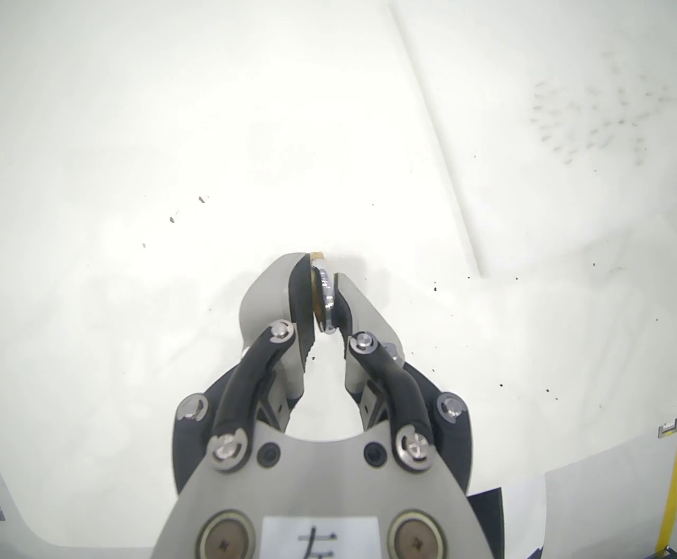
**Question:** Checking: how far is the spot at pixel (460, 330) from my camera right now?
**Answer:** The spot at pixel (460, 330) lies at roughly 17.9 centimetres from the camera.

**Question:** What's the depth to the spot at pixel (209, 54)?
**Answer:** The picture puts the spot at pixel (209, 54) at a depth of 15.4 centimetres.

**Question:** How far is the spot at pixel (104, 525) from where the picture was taken?
**Answer:** From where the picture was taken, the spot at pixel (104, 525) is about 18.6 centimetres away.

**Question:** Depth of the spot at pixel (532, 483) minus depth of the spot at pixel (254, 101)?
**Answer:** Along the optical axis, the spot at pixel (532, 483) lies beyond the spot at pixel (254, 101) by 3.7 centimetres.

**Question:** How far from the camera would you say the spot at pixel (587, 198) is?
**Answer:** In camera coordinates, the spot at pixel (587, 198) has a depth of 17.0 centimetres.

**Question:** Depth reading at the spot at pixel (51, 304)?
**Answer:** The camera sees the spot at pixel (51, 304) at a depth of 16.5 centimetres.

